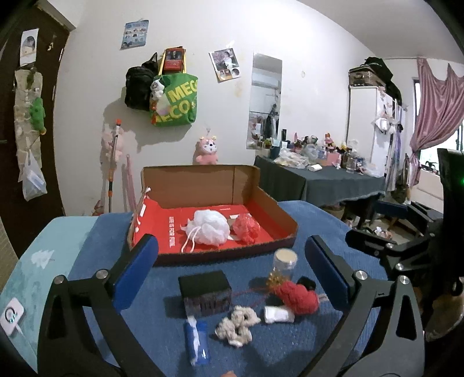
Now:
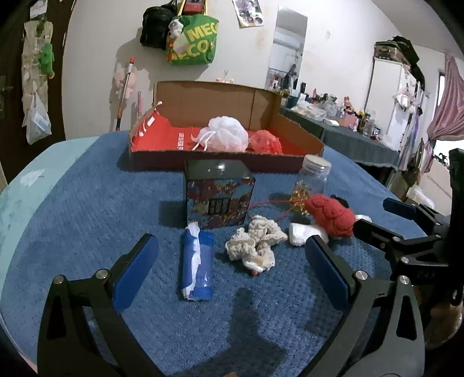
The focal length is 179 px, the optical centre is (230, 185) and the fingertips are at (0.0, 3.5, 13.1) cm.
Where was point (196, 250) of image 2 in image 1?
[196, 336]
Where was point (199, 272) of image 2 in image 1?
[199, 350]
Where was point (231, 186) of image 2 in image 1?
[214, 295]
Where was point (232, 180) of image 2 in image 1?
[214, 292]
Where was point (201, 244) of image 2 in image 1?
[198, 331]
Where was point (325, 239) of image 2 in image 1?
[292, 317]
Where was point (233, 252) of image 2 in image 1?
[220, 335]
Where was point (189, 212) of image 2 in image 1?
[187, 310]
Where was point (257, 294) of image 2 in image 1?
[240, 359]
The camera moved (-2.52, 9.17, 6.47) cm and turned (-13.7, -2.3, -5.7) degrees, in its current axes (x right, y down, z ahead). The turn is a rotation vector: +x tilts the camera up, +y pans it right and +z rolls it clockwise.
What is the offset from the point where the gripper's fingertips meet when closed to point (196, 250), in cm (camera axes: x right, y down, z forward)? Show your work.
In image 1: (196, 336)
Lens distortion: too large to triangulate
Estimated depth ~ 15.3 cm
Right of the camera ~ -3.1 cm
Down from the camera ~ 5.9 cm
Offset = (right, down, depth) - fingertips = (-3.1, 5.9, 15.3) - (0.0, 3.5, 13.1) = (-3.1, 2.4, 2.2) cm
Between the fingers? no
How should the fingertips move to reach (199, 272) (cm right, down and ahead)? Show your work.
In image 1: (199, 350)
Lens distortion: too large to triangulate
Estimated depth ~ 13.5 cm
Right of the camera ~ -2.6 cm
Down from the camera ~ 7.3 cm
Offset = (right, down, depth) - fingertips = (-2.6, 7.3, 13.5) - (0.0, 3.5, 13.1) = (-2.6, 3.8, 0.4) cm
Between the fingers? no
